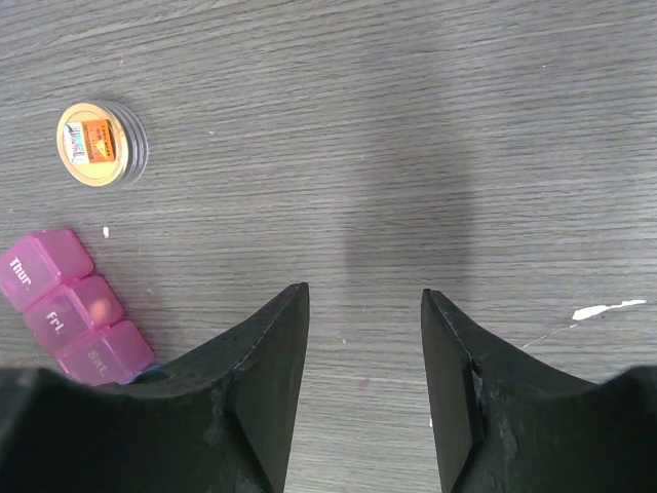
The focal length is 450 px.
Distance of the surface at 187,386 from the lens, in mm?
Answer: Approximately 69 mm
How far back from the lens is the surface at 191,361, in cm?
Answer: Approximately 8.7 cm
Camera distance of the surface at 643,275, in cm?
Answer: Approximately 15.6 cm
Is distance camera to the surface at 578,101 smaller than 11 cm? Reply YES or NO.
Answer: NO
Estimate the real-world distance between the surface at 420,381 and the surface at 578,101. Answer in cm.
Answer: Approximately 13.2 cm
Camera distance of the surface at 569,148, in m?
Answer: Approximately 0.155 m
